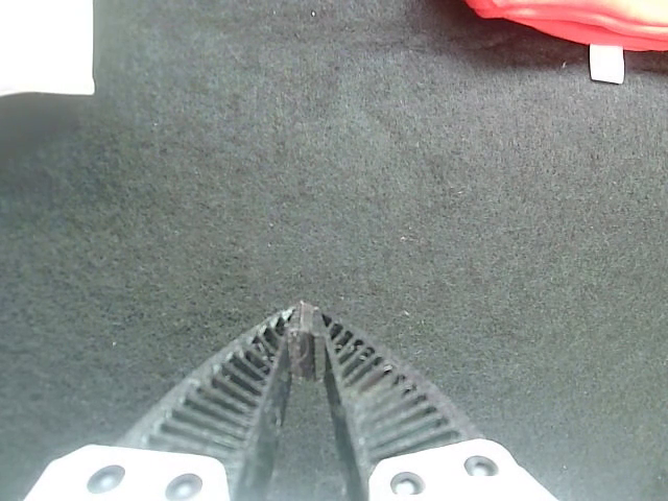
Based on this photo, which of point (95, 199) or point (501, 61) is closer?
point (95, 199)

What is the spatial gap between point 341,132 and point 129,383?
0.10 meters

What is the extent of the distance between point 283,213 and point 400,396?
80 mm

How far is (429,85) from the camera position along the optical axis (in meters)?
0.18

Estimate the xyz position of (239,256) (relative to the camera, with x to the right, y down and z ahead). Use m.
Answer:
(-0.029, 0.004, 0.151)

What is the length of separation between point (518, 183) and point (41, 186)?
0.16 metres

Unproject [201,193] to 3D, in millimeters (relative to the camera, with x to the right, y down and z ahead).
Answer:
(-41, -16, 153)

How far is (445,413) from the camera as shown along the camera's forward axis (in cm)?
9.0

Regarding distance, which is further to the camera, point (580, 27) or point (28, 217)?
point (580, 27)

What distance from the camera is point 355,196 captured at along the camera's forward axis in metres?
0.16

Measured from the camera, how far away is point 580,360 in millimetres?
170

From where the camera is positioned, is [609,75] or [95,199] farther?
[609,75]

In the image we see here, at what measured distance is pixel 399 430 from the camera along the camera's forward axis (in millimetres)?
87

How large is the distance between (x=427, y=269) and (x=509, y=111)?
72 millimetres

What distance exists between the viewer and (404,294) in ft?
0.53

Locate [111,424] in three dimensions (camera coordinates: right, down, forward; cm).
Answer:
(-6.2, 5.1, 13.5)

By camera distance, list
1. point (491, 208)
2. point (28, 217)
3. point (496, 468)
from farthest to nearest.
point (491, 208) > point (28, 217) > point (496, 468)

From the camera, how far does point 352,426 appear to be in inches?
3.49

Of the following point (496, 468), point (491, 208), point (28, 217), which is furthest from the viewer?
point (491, 208)

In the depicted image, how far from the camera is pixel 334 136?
16.6 cm

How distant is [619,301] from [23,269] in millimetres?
201

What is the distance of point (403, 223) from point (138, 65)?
10.3cm

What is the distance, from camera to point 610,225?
18.3 cm
